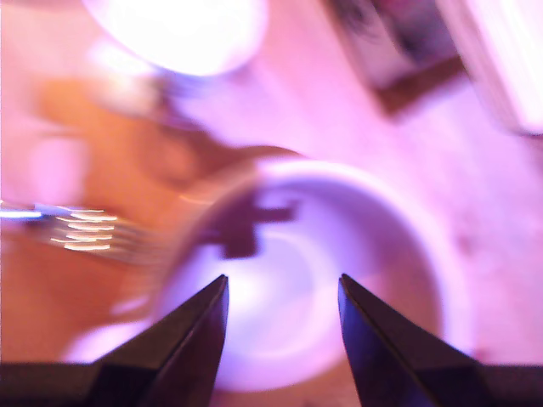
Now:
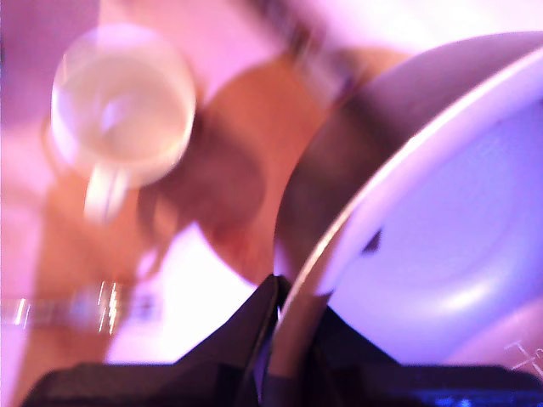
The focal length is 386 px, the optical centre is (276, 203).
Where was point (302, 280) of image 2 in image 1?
moved
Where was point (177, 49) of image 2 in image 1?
out of view
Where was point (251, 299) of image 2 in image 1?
on the gripper
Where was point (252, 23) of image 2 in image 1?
out of view
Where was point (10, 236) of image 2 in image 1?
[8, 110]
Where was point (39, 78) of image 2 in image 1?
out of view
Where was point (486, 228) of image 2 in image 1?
out of view
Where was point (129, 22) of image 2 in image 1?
out of view
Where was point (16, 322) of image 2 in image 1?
out of view
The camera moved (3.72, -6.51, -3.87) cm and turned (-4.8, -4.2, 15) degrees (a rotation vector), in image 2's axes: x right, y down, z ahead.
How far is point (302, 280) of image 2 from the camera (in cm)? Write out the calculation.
Match in image 1: it moved, so can't triangulate
Estimated depth ≈ 8.3 cm
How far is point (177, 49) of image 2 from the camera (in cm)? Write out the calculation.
Match in image 1: out of view, so can't triangulate
Estimated depth ≈ 33.7 cm
